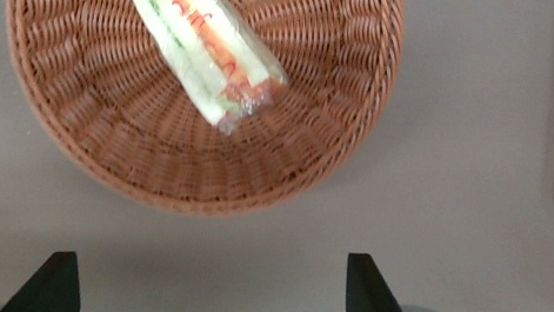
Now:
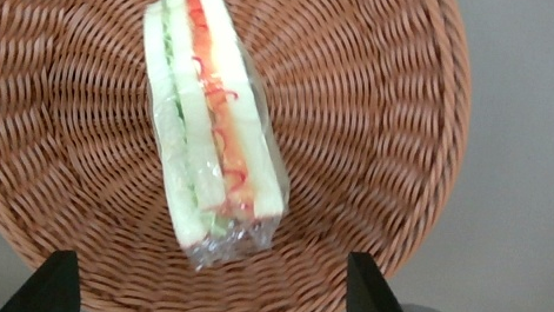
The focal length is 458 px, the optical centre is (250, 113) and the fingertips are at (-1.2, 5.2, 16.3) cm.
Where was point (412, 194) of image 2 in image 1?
[377, 36]
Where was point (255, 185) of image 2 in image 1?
[243, 66]
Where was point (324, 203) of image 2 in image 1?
[321, 71]
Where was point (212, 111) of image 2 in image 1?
[198, 32]
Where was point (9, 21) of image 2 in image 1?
[41, 36]
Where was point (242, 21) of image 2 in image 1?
out of view
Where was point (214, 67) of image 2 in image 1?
[188, 3]
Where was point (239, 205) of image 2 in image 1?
[238, 83]
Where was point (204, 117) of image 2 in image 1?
[194, 38]
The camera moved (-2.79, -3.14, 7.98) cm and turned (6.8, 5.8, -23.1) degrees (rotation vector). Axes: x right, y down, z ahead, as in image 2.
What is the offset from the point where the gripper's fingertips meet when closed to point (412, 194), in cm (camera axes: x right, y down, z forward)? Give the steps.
Match in image 1: (377, 36)
Lens distortion: small
Corrected for the turn = (377, 36) rotated by (-6.8, -5.8, 23.1) degrees = (337, 136)
Parallax in x = 337 - 412 = -75 px
Pixels from centre = 337 - 250 = 87 px
Depth = (focal length * move right - pixels from centre * move ahead) / parallax = (458 * (-2.79) - 87 * 7.98) / (-75) = (-1277.82 - 694.26) / (-75) = -1972.08 / (-75) = 26.3 cm
Right of the camera = (x - centre x) * depth / focal length = (412 - 250) * 26.3 / 458 = 9.3 cm
Down from the camera = (y - centre y) * depth / focal length = (194 - 113) * 26.3 / 458 = 4.7 cm
From the fingertips = (right, down, depth) - fingertips = (9.3, 4.7, 26.3) - (-1.2, 5.2, 16.3) = (10.5, -0.5, 10.0) cm
Would closing now pinch that exact spot? no
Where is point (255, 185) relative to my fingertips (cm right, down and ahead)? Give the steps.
Match in image 1: (243, 66)
Lens distortion: small
Corrected for the turn = (243, 66) rotated by (-6.8, -5.8, 23.1) degrees = (206, 111)
Parallax in y = 111 - 185 = -74 px
Pixels from centre = 111 - 113 = -2 px
Depth = (focal length * move down - pixels from centre * move ahead) / parallax = (458 * (-3.14) - (-2) * 7.98) / (-74) = (-1438.12 - (-15.96)) / (-74) = -1422.16 / (-74) = 19.2 cm
Right of the camera = (x - centre x) * depth / focal length = (255 - 250) * 19.2 / 458 = 0.2 cm
Down from the camera = (y - centre y) * depth / focal length = (185 - 113) * 19.2 / 458 = 3.0 cm
From the fingertips = (right, down, depth) - fingertips = (0.2, 3.0, 19.2) - (-1.2, 5.2, 16.3) = (1.4, -2.2, 2.9) cm
Would closing now pinch that exact spot? no
